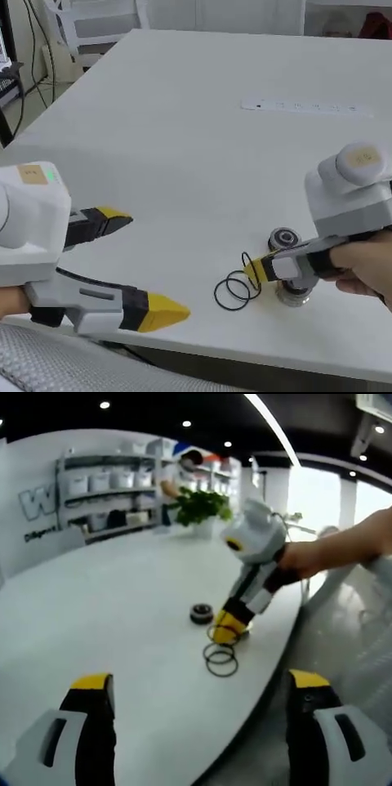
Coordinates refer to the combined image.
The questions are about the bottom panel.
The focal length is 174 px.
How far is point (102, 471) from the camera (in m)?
1.858
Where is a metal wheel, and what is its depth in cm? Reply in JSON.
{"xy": [201, 614], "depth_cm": 29.7}
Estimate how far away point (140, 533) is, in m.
1.182
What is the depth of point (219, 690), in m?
0.187
